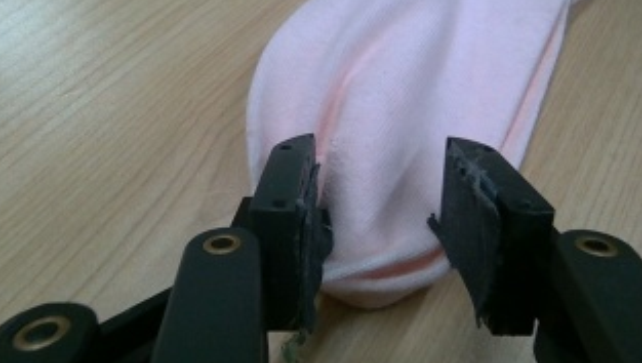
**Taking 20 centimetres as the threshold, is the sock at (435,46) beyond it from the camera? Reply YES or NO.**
NO.

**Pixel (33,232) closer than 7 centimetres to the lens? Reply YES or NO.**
NO.

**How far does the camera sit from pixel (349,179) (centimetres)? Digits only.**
9.4

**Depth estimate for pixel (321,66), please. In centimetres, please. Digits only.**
10.6

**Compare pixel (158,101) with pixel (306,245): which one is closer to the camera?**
pixel (306,245)

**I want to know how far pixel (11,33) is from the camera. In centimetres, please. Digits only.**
14.0

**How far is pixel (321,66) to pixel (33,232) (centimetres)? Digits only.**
7.9

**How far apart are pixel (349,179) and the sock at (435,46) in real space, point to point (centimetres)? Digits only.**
4.9

